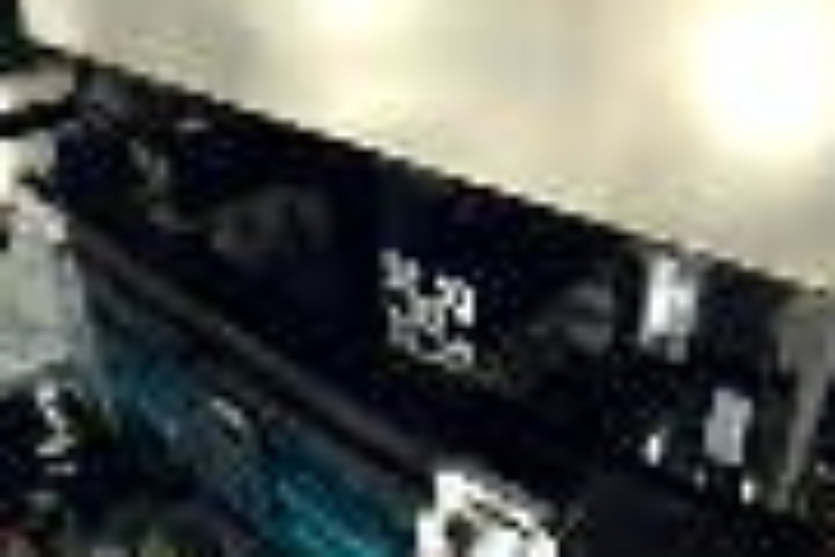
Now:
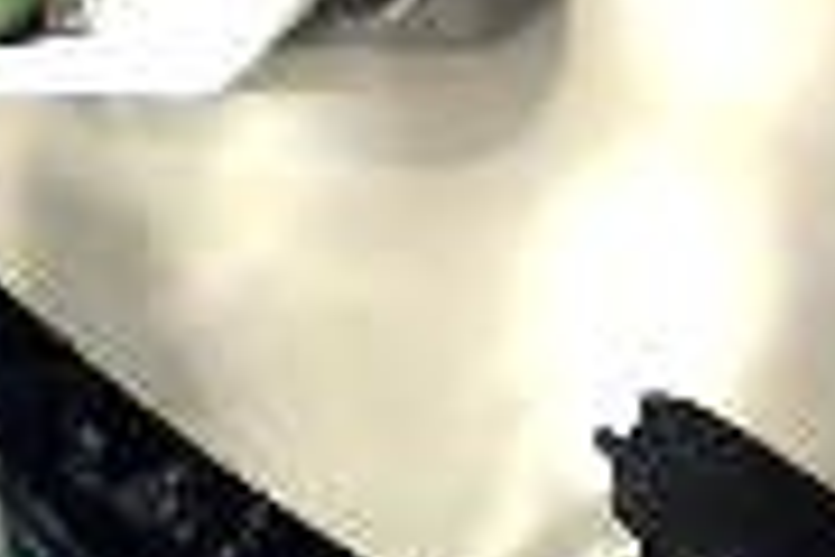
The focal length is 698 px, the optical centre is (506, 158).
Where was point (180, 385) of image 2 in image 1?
[232, 45]
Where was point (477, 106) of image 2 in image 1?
out of view
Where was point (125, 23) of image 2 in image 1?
out of view
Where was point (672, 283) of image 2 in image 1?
out of view
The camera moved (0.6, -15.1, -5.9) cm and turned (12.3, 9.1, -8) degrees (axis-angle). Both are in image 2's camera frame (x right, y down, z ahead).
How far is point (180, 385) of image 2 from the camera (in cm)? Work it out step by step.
Match in image 1: (232, 45)
Lens distortion: too large to triangulate
Depth ≈ 39.9 cm
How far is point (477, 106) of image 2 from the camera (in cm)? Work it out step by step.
Match in image 1: out of view, so can't triangulate
Depth ≈ 29.9 cm
